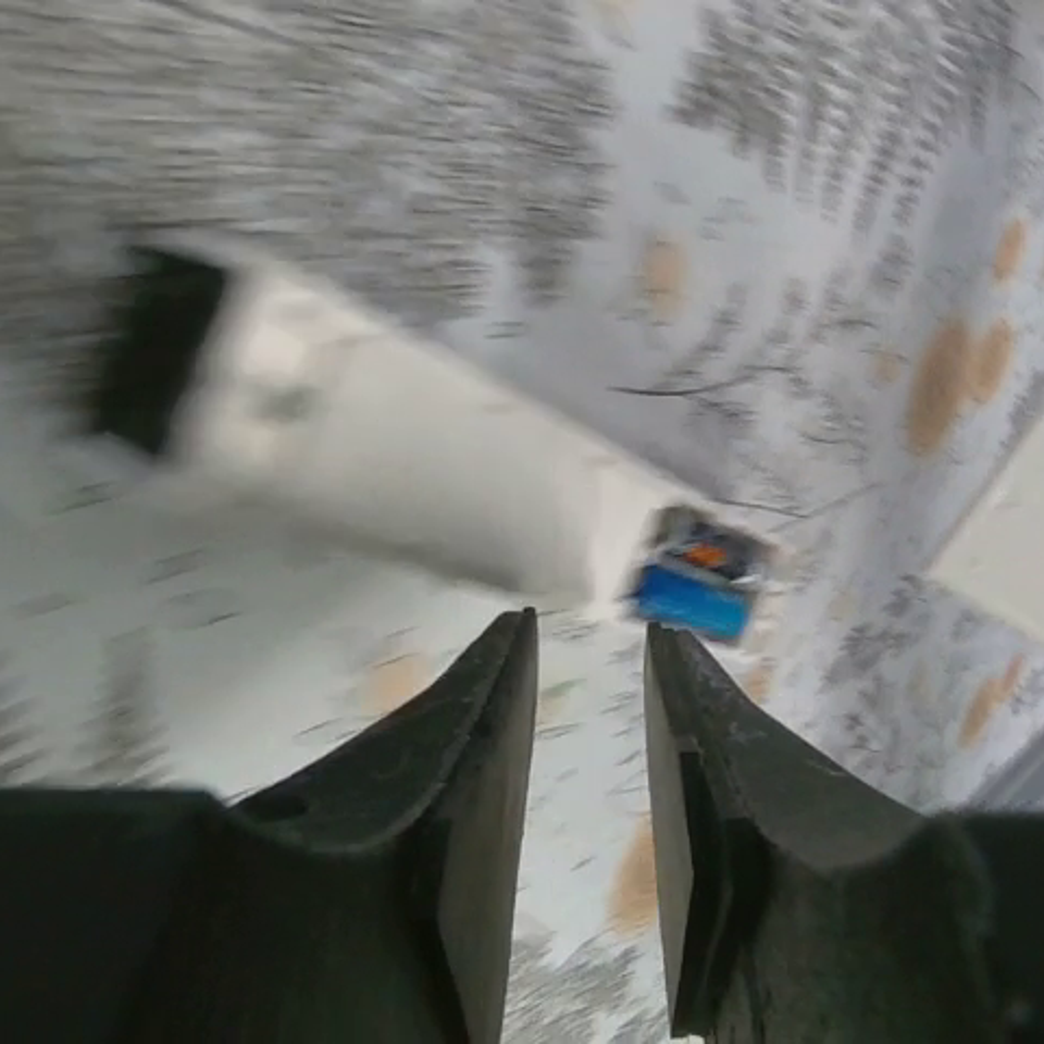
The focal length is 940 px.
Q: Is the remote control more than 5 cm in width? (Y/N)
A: N.
